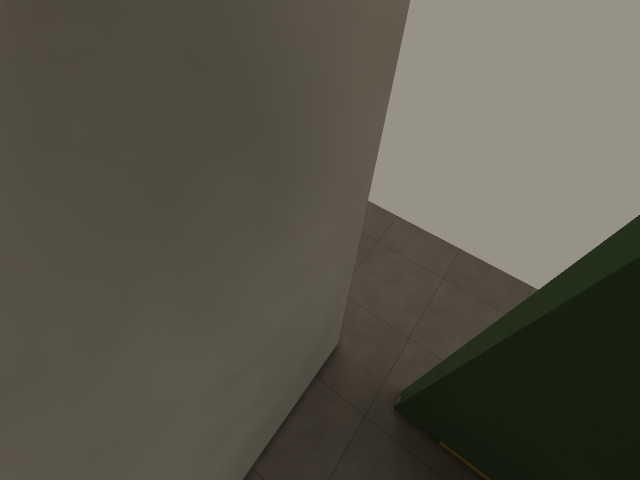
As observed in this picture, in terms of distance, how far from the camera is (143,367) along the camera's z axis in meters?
0.35

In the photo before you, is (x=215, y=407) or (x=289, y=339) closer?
(x=215, y=407)

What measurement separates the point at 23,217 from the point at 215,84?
0.16m

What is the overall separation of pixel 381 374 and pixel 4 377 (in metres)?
1.69

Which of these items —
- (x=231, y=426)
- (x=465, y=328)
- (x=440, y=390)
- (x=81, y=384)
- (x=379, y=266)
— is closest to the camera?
(x=81, y=384)

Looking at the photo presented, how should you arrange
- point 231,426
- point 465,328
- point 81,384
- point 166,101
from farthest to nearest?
1. point 465,328
2. point 231,426
3. point 81,384
4. point 166,101

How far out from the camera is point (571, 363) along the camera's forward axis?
0.58 metres

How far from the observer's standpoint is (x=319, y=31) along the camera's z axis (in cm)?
31.4

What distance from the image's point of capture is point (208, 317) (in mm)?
420

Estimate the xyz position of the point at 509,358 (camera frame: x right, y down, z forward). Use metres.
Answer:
(0.434, 0.271, 0.694)

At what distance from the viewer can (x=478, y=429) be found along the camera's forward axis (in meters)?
1.08

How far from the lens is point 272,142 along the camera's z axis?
1.123 feet

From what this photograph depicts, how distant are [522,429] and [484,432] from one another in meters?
0.22

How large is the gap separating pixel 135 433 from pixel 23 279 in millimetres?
326

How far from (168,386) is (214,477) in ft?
2.39

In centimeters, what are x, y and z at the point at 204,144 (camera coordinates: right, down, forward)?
(-10.1, -8.4, 26.6)

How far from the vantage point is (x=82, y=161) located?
0.19 metres

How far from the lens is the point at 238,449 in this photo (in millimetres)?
1004

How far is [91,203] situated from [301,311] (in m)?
0.63

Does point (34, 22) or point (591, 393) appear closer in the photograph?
point (34, 22)

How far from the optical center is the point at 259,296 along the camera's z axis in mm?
525

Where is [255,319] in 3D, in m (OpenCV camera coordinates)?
(-0.120, 0.147, 0.562)
